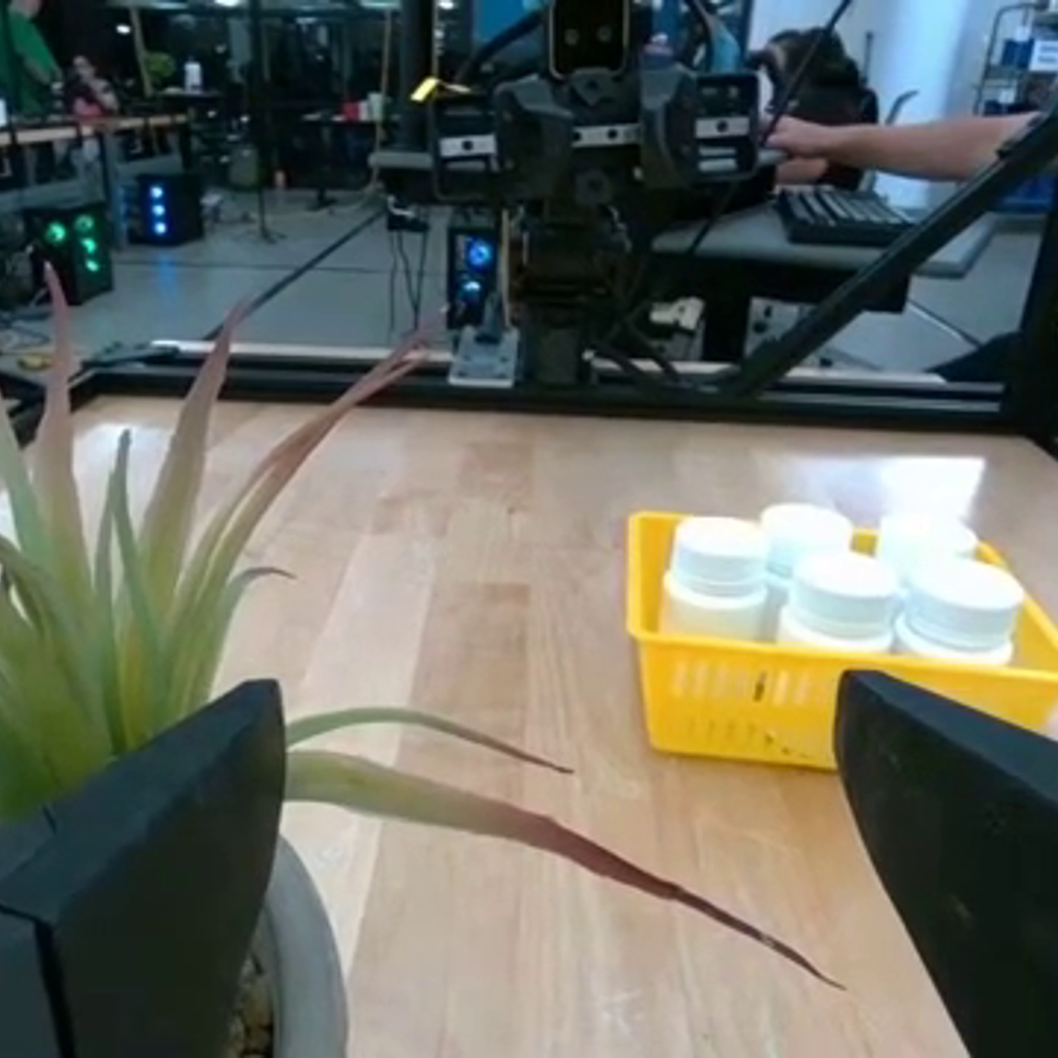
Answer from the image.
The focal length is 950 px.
- how wide the pill bottle at column 715, row 568 is (cm)? Tell me briefly.
- Probably around 3.4 centimeters.
- What's the distance from my viewpoint to the basket (cm)? Tell me briefly.
- It's about 34.2 centimeters away.
- From where this photo was taken, how far away is the white round cap at column 806, row 530 (cm)? Tell me briefly.
- The camera is 37.0 centimeters from the white round cap at column 806, row 530.
